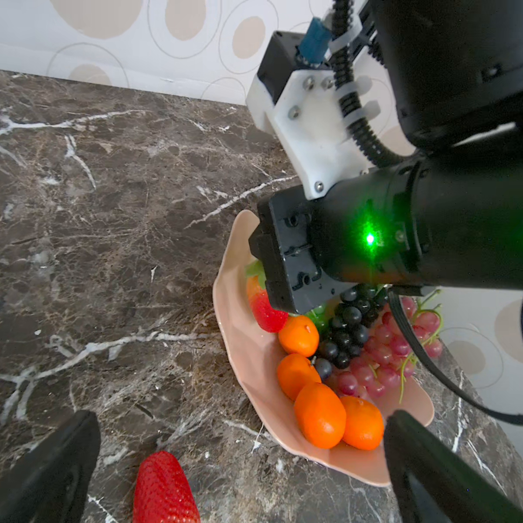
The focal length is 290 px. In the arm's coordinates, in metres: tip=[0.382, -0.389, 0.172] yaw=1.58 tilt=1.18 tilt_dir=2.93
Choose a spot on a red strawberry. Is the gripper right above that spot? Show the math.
Red strawberry: at (164, 502)
Spot straight below the gripper: (130, 469)
Error right in the image ≈ 0.019 m
Error up in the image ≈ -0.017 m
Image right, in the arm's axes = (cos(yaw), sin(yaw)) = (cos(1.58), sin(1.58)) = (-0.009, 1.000)
Image up, in the arm's axes = (-sin(yaw), cos(yaw)) = (-1.000, -0.009)
Move = error right × image right + error up × image up = 0.019 × (-0.009, 1.000) + (-0.017) × (-1.000, -0.009) = (0.017, 0.019) m
Goal = tip + move = (0.382, -0.389) + (0.017, 0.019) = (0.399, -0.370) m
Distance to move = √(0.017² + 0.019²) = 0.025 m
Lined up (within 0.02 m)? 0.025 ≥ 0.02, so no
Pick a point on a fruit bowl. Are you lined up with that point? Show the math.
Fruit bowl: at (254, 351)
Spot straight below the gripper: (130, 469)
Error right in the image ≈ 0.091 m
Error up in the image ≈ 0.089 m
Image right, in the arm's axes = (cos(yaw), sin(yaw)) = (cos(1.58), sin(1.58)) = (-0.009, 1.000)
Image up, in the arm's axes = (-sin(yaw), cos(yaw)) = (-1.000, -0.009)
Move = error right × image right + error up × image up = 0.091 × (-0.009, 1.000) + 0.089 × (-1.000, -0.009) = (-0.090, 0.090) m
Goal = tip + move = (0.382, -0.389) + (-0.090, 0.090) = (0.292, -0.299) m
Distance to move = √((-0.090)² + 0.090²) = 0.127 m
Lined up (within 0.02 m)? 0.127 ≥ 0.02, so no
